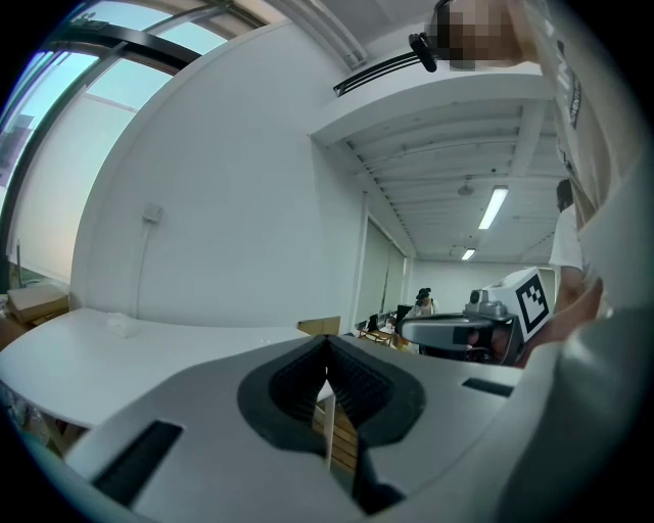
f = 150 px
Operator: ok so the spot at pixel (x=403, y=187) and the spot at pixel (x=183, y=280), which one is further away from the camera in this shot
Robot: The spot at pixel (x=403, y=187)
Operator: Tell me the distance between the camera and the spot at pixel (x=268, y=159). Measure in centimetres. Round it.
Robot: About 93 centimeters
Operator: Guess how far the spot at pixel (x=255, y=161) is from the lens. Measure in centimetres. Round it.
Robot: About 87 centimeters
